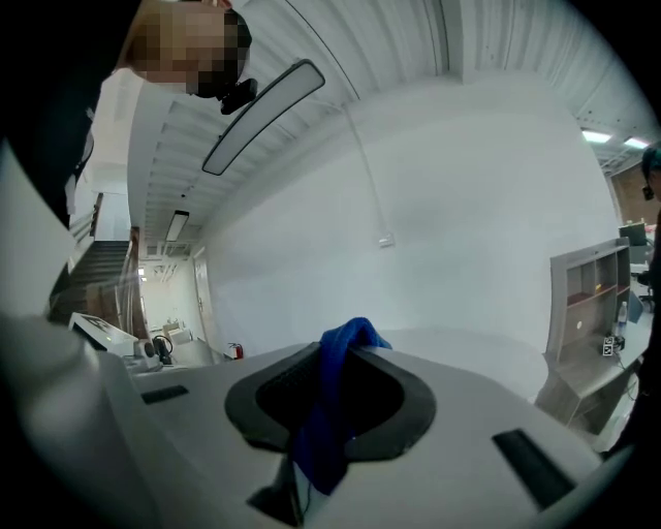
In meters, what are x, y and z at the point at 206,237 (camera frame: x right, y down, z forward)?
(-2.504, -0.565, 2.571)

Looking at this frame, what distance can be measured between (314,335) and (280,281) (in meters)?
0.588

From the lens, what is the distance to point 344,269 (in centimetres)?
109.2

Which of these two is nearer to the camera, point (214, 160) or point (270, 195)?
point (214, 160)

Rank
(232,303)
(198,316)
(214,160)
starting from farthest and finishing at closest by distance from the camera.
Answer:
(198,316) → (232,303) → (214,160)

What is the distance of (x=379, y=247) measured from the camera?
3.158 ft

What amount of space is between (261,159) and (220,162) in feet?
2.143

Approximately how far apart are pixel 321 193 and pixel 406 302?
992 millimetres

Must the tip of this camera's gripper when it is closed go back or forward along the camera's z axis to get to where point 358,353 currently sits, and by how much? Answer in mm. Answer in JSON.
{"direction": "back", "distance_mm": 19}

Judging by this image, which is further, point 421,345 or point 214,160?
point 214,160

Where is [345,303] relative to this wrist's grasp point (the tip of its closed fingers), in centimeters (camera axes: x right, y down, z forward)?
(10.0, 21.8, 99.4)

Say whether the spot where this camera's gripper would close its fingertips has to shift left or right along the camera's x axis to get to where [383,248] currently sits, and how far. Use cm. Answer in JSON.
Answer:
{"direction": "right", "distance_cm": 32.8}

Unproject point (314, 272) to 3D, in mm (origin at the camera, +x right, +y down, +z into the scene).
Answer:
(-143, 53, 1227)

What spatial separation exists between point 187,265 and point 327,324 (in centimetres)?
493.9

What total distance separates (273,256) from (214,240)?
5.725ft

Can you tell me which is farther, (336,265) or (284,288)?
(284,288)

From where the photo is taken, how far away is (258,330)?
169.3 cm

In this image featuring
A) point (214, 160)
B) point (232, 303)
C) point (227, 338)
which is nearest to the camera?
point (214, 160)

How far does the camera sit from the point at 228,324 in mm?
2168

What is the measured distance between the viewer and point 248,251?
5.637ft

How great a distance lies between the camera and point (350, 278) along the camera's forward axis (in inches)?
42.21

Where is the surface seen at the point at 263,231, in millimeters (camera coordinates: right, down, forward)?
(-721, -354, 1542)

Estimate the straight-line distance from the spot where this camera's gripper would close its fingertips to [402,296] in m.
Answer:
0.916

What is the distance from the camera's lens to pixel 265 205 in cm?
152.0

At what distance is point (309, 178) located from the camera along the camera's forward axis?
3.987 feet

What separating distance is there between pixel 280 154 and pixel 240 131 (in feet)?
2.269

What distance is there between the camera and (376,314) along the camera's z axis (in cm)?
98.7
